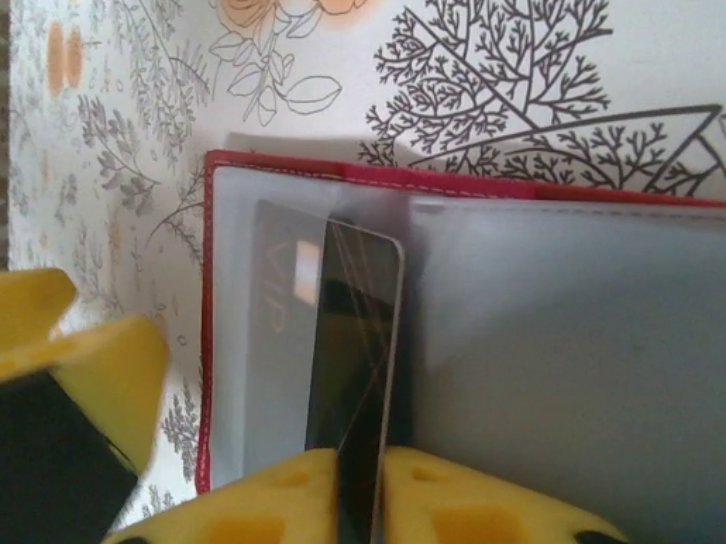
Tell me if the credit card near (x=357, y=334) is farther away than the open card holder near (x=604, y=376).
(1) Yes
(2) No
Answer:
1
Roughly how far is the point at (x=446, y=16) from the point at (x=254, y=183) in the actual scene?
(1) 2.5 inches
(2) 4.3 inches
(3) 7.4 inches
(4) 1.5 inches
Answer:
1
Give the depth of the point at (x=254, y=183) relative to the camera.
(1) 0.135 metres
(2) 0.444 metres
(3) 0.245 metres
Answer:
1
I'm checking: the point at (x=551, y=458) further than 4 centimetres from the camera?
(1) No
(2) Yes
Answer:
2
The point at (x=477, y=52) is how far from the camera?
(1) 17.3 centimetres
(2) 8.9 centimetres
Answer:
2
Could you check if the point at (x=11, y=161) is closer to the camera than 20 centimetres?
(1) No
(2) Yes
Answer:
1
